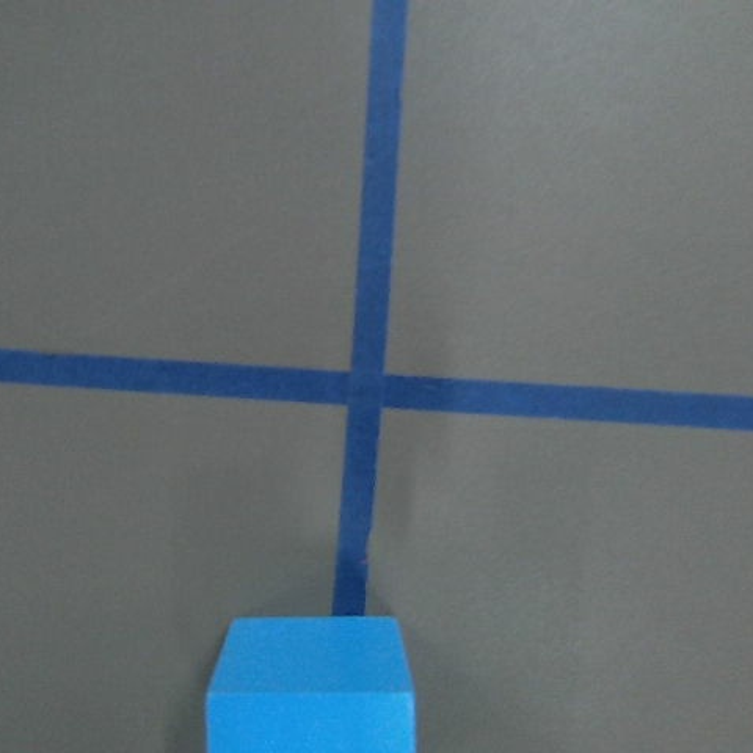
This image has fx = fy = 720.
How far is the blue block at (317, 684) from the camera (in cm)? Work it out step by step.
Real size ~ 4.8 cm
Edges: (210, 684), (411, 684)
Size in the image = 411 - 210 = 201 px
Distance = focal length * real size / size in the image = 720 * 4.8 / 201 = 17.2 cm
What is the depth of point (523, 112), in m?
0.21
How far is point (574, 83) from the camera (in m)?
0.21
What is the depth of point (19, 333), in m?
0.22
